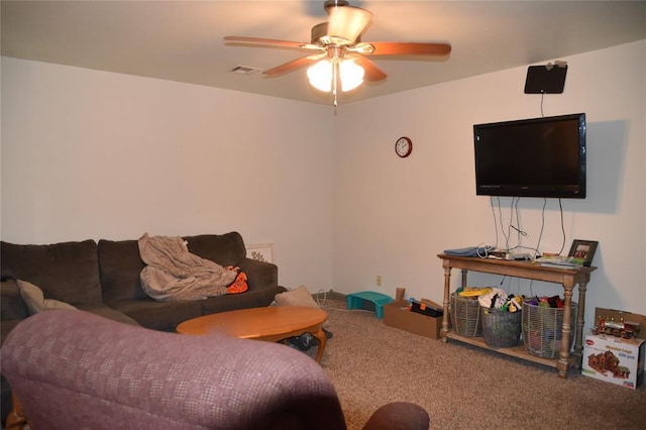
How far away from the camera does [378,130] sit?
5.19 meters

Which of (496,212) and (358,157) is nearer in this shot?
(496,212)

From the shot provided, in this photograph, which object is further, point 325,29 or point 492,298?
point 492,298

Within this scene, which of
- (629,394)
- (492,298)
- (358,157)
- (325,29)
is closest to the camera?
(325,29)

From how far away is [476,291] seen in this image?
12.7 ft

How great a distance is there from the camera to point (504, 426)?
257 cm

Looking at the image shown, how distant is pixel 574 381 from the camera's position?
3207mm

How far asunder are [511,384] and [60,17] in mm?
3844

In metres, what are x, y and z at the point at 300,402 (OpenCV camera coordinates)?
(-0.03, 0.29, 0.69)

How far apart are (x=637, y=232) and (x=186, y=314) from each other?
3492mm

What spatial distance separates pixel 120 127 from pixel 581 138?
3.89 m

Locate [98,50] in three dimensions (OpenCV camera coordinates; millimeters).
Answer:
(-1732, -1265, 3455)

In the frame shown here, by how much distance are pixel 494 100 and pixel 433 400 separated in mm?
2675

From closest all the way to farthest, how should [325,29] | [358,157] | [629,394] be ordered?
[325,29]
[629,394]
[358,157]

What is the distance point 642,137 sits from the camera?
3.25 m

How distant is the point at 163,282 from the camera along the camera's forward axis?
3758 mm

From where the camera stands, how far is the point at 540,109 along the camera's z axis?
3.79 metres

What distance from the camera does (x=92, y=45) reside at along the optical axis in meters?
3.34

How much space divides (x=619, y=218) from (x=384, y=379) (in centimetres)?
214

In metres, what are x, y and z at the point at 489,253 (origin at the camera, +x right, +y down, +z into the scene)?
(1.42, 0.33, 3.84)

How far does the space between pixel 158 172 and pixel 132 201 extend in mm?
381

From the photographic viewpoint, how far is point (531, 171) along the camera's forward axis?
3.60 metres

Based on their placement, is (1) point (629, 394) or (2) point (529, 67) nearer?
(1) point (629, 394)
